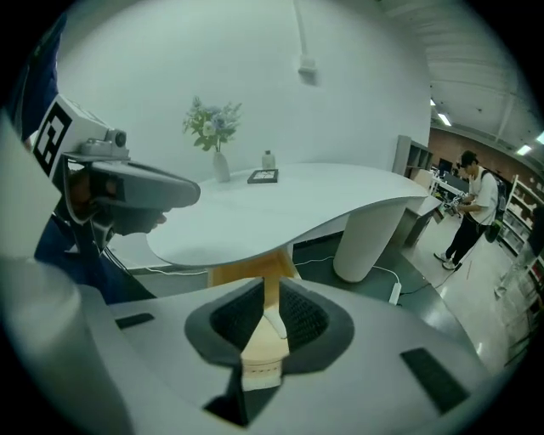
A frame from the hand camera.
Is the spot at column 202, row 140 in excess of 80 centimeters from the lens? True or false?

False.

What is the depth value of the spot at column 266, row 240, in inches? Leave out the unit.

8.6

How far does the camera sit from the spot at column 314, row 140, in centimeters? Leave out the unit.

67.7

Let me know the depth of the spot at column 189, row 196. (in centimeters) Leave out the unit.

11.7

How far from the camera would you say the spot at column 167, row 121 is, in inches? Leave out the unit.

16.7

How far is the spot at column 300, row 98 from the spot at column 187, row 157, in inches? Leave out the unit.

26.1

